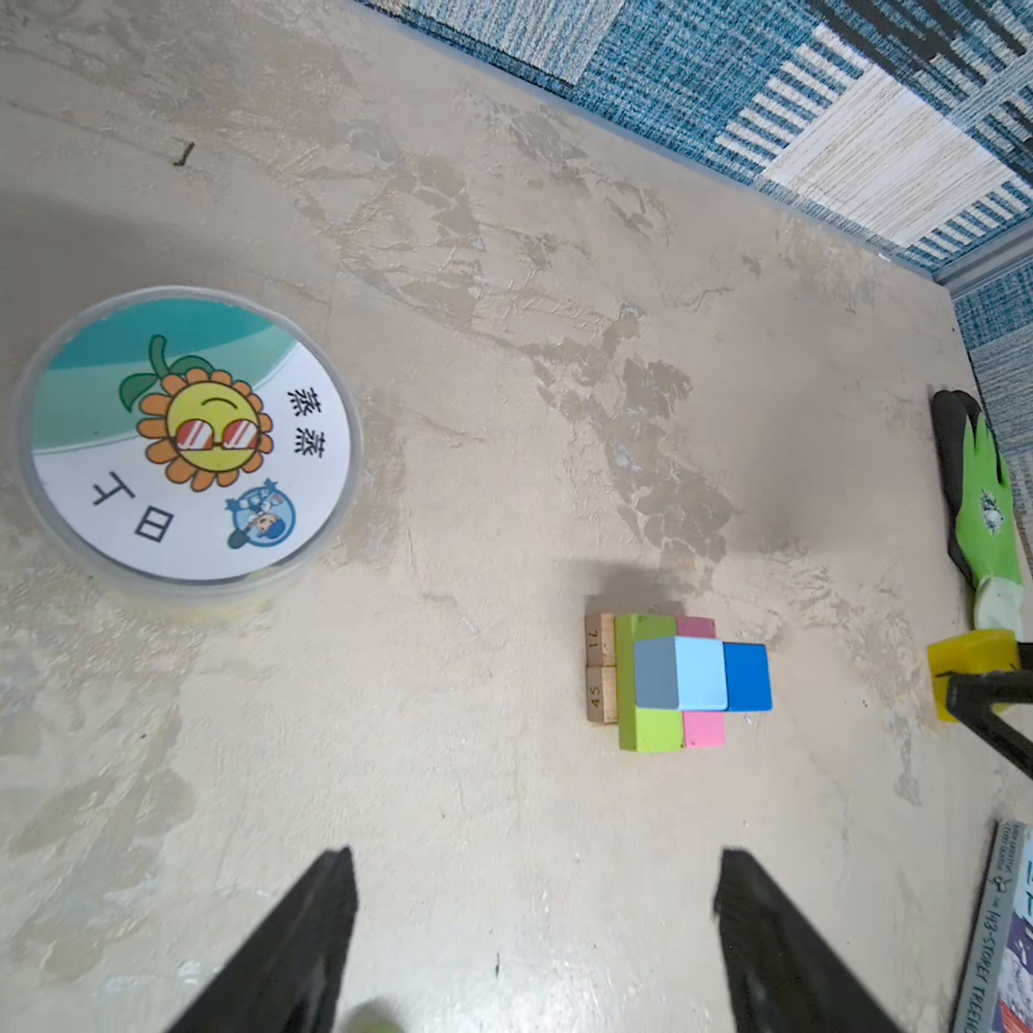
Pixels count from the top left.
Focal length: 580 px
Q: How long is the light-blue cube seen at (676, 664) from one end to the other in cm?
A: About 4.1 cm, I think.
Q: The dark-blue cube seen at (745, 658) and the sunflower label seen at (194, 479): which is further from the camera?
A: The dark-blue cube.
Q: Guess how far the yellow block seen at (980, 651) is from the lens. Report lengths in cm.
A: It's roughly 25.3 cm from the lens.
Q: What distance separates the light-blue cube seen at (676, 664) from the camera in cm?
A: Approximately 25.6 cm.
